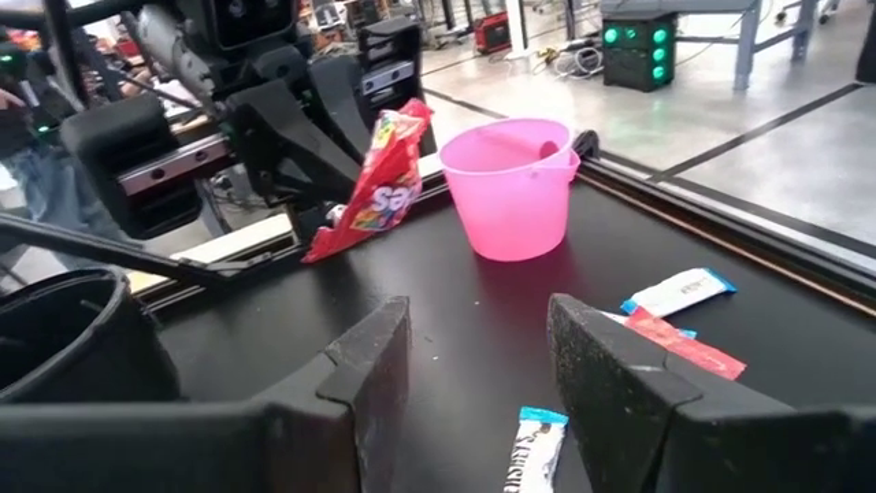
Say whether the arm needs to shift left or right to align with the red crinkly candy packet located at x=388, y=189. left
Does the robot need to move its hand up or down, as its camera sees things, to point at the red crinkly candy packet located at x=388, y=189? up
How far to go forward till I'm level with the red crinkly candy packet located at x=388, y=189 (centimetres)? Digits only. 8.7
